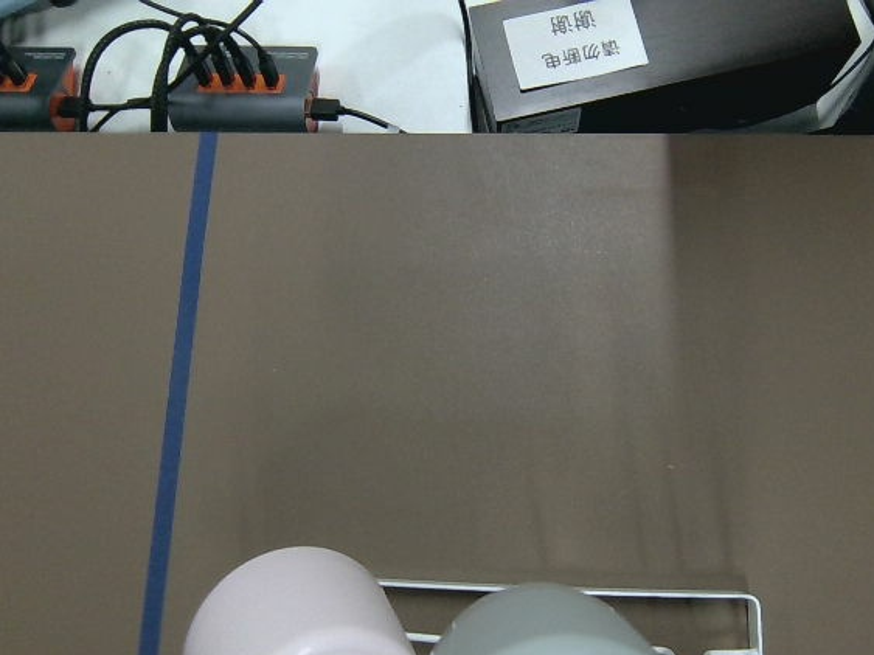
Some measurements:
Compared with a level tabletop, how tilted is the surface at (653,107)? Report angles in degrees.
80°.

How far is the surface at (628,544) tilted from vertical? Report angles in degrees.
90°.

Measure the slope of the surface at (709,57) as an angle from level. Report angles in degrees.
1°.

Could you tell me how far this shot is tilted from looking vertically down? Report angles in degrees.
15°.

